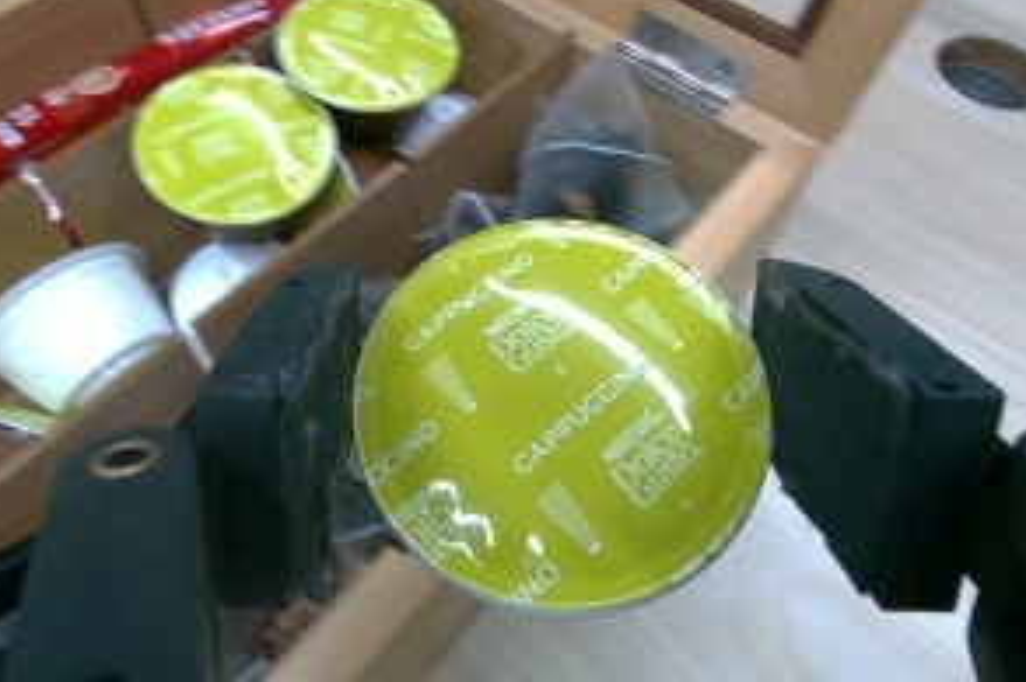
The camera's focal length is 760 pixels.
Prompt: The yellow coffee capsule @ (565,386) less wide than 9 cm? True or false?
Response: true

